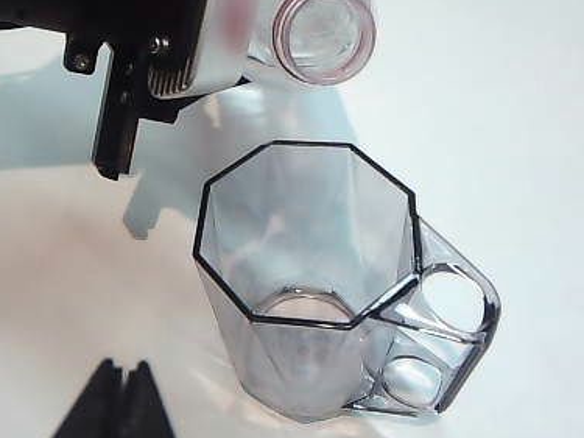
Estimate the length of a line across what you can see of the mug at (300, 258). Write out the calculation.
Actual span ≈ 13.0 cm
Endpoints: (225, 170), (433, 412)
Apparent span = √((433 - 225)² + (412 - 170)²) = 319 px
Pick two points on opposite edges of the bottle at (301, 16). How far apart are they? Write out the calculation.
Actual span ≈ 4.3 cm
Endpoints: (257, 9), (373, 29)
Apparent span = √((373 - 257)² + (29 - 9)²) = 118 px
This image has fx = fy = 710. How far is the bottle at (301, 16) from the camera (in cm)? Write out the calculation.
Distance = focal length × actual span / apparent span = 710 × 4.3 / 118 = 25.9 cm
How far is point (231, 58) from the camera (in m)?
0.234
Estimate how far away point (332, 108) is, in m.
0.429
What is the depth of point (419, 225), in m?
0.249
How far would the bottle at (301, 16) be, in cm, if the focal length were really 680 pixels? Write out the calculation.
Distance = focal length × actual span / apparent span = 680 × 4.3 / 118 = 24.8 cm
